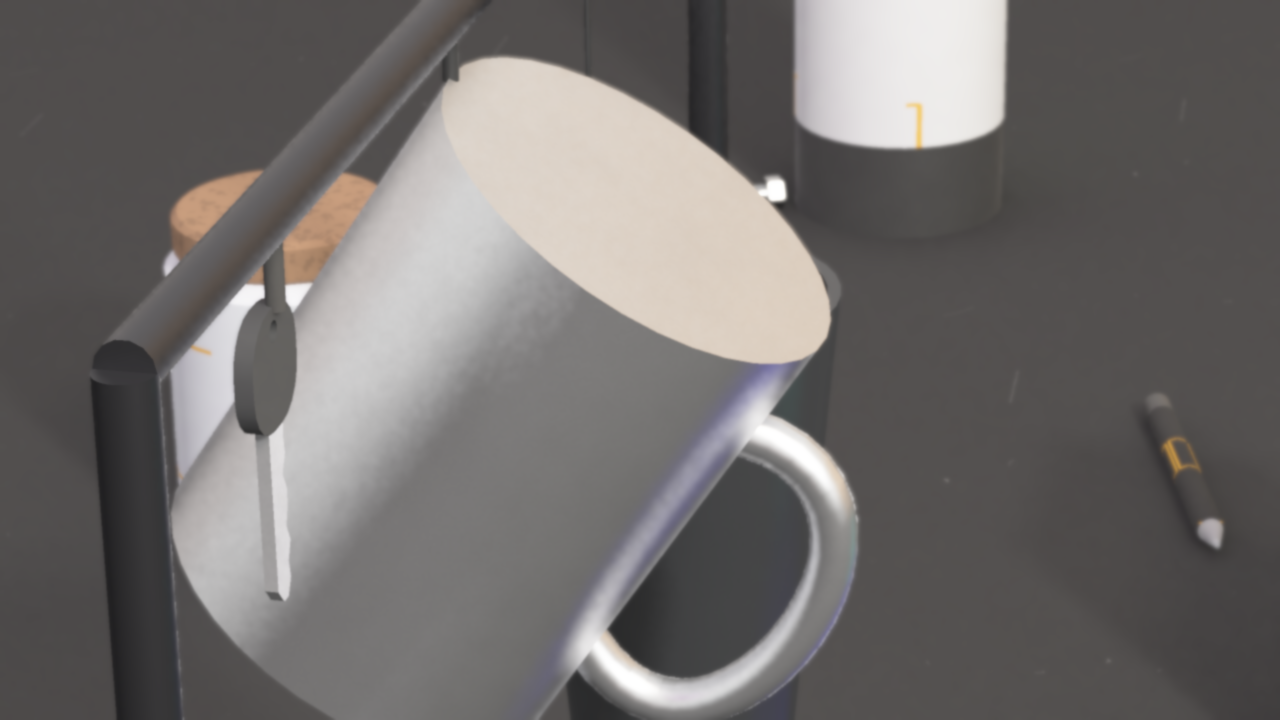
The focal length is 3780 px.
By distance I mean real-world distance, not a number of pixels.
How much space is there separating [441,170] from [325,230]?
0.533 m

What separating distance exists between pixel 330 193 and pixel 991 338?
319mm

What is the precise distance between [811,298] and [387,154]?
0.948 meters

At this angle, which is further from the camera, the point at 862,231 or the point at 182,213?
the point at 862,231

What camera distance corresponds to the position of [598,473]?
71.5cm

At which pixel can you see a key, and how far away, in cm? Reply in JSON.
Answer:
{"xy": [264, 418], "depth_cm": 63.4}

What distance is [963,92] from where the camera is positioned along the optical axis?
5.110 feet

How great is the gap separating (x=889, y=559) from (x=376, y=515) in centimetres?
58.9

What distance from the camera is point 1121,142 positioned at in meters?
1.680

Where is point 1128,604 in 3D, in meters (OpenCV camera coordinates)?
(0.163, 0.082, 1.260)

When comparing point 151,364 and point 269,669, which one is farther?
point 269,669

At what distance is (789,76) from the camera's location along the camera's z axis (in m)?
1.770

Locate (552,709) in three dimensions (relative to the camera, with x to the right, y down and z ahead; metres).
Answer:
(-0.028, 0.111, 1.198)

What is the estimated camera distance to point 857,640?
1239 mm

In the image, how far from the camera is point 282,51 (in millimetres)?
1816

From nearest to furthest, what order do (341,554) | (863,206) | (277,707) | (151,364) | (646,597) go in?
(151,364)
(341,554)
(646,597)
(277,707)
(863,206)

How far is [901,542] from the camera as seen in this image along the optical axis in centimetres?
130.6

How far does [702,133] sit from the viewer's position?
97.6 centimetres
